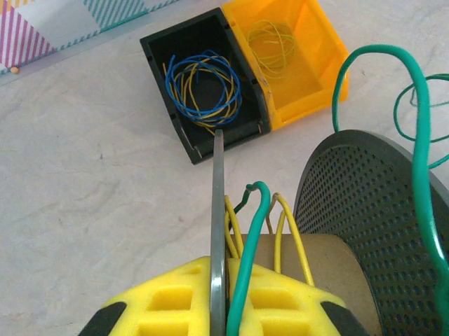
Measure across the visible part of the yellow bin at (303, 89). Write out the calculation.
Real size ≈ 12.0 cm
Edge pixels: (251, 66), (334, 32)
Size in pixels = √((334 - 251)² + (66 - 32)²) = 90 px
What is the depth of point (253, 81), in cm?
35.1
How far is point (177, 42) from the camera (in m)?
0.39
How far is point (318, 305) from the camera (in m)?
0.06
